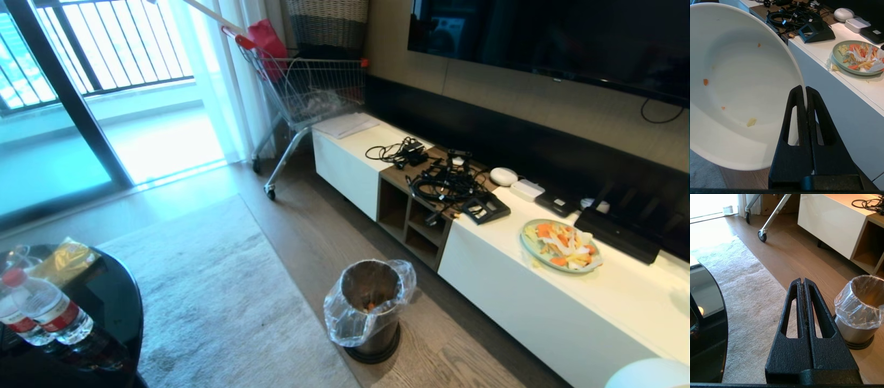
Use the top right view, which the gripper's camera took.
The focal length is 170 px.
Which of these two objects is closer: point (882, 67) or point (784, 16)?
point (882, 67)

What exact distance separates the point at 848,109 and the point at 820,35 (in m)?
0.321

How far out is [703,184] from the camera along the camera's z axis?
73.9cm

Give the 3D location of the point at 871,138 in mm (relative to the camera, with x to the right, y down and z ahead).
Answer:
(272, 134, 555)

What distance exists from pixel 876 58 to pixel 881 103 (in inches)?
7.19

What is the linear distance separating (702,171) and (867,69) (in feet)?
2.592

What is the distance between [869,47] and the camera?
2.117 ft

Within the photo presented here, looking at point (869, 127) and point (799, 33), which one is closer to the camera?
point (869, 127)

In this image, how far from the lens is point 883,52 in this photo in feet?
2.085

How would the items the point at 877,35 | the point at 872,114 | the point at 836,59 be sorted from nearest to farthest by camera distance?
the point at 872,114 → the point at 836,59 → the point at 877,35

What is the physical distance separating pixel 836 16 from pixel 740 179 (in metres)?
0.882

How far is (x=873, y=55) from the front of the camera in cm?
62.3

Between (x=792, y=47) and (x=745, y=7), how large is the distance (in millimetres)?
511

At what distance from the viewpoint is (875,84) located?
0.561 meters

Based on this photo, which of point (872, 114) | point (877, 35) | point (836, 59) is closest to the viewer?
point (872, 114)

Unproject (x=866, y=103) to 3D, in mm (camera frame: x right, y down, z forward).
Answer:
(236, 18, 510)

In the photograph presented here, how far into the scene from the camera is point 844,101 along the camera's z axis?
59.3 centimetres

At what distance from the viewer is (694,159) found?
798 mm

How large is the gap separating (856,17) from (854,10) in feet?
0.284

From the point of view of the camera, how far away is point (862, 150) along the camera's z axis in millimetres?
618

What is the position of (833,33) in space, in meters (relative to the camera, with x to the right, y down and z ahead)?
(0.190, -0.262, 0.714)

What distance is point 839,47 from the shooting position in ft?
2.204

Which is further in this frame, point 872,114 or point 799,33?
point 799,33
